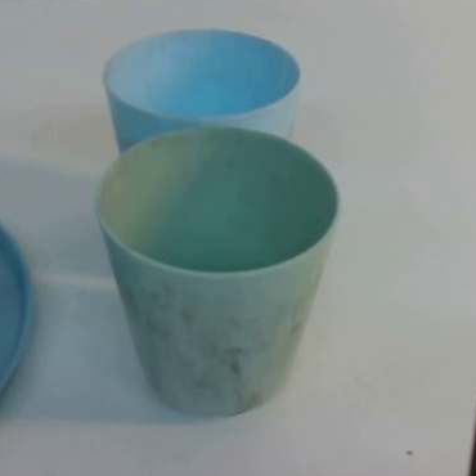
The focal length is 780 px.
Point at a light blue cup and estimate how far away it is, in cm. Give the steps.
Location: (200, 82)
Edge pixels: (107, 94), (300, 78)
Apparent span = √((300 - 107)² + (94 - 78)²) = 194 px
Real span ≈ 8.3 cm
Distance = focal length · real span / apparent span = 780 · 8.3 / 194 = 33.4 cm
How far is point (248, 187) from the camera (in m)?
0.29
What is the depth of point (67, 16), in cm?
53.7
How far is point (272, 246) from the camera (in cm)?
29.7
